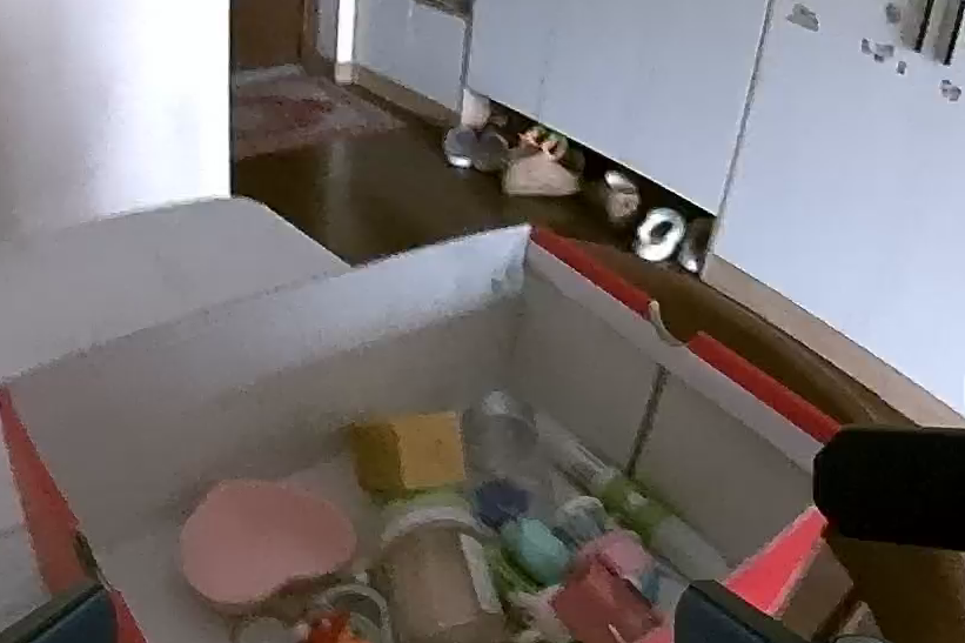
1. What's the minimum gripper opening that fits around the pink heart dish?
7.2 cm
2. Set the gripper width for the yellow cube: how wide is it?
3.2 cm
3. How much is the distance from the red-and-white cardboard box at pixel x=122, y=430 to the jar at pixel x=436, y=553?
13.6 cm
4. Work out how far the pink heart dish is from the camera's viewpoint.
36.2 cm
